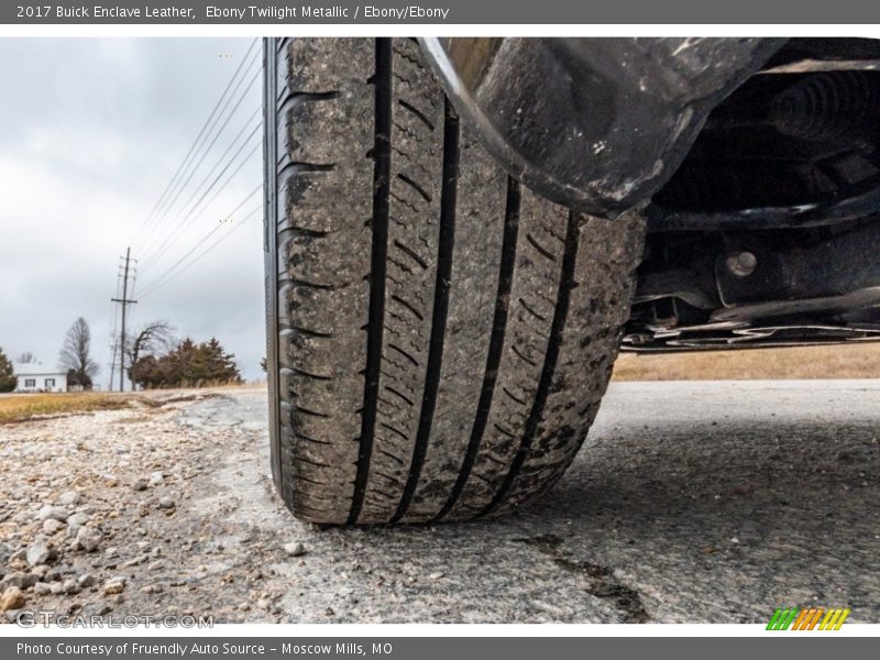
- Before the grasp: does the tire fit within a 60 centimetres grip aperture?
- Yes.
- I'd like the distance from the camera to the tire. Reply in plain English.
- Maybe 58.0 centimetres.
